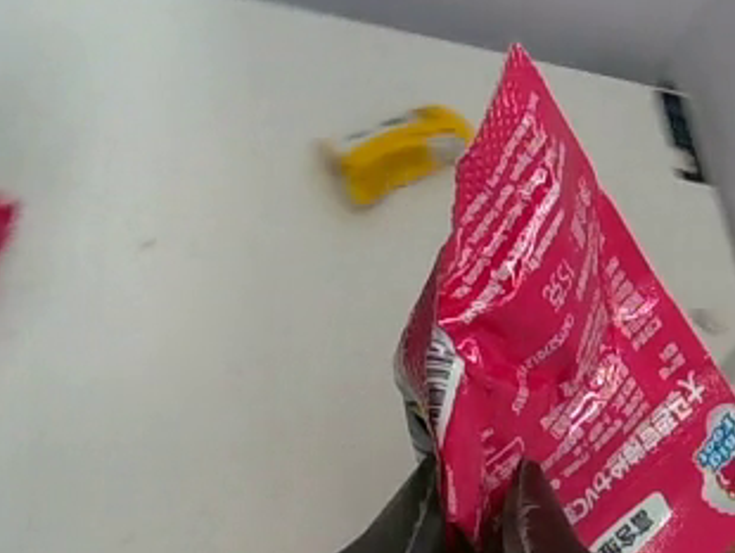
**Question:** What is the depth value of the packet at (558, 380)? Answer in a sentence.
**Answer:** The depth is 0.153 m.

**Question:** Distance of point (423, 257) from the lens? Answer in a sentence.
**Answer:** The camera is 0.703 m from point (423, 257).

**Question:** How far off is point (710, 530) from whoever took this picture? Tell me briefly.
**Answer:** Looks like 0.179 m.

